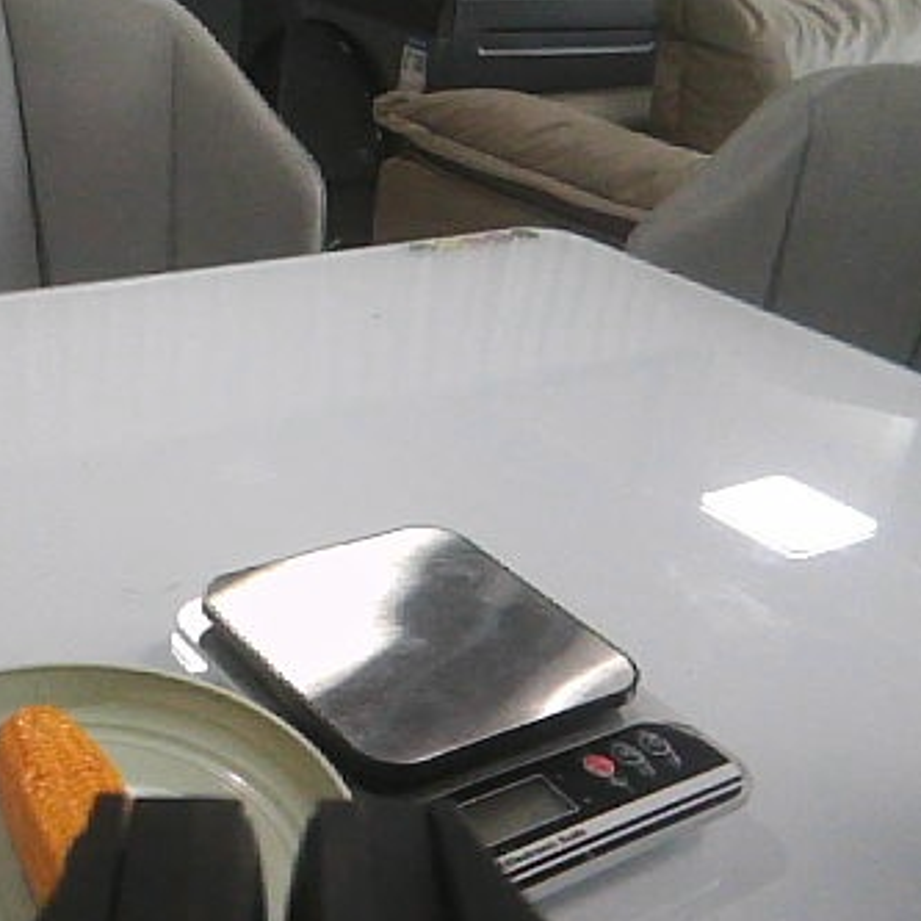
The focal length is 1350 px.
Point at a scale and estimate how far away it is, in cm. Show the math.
Position in the image: (438, 678)
Edges: (273, 561), (660, 843)
Size in pixels = √((660 − 273)² + (843 − 561)²) = 479 px
True size ≈ 19.7 cm
Distance from the camera = focal length × true size / size in pixels = 1350 × 19.7 / 479 = 55.5 cm
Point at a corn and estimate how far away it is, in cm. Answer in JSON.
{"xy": [51, 770], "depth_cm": 44.5}
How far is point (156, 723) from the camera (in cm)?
52.0
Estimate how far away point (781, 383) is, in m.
0.918
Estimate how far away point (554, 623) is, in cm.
56.0
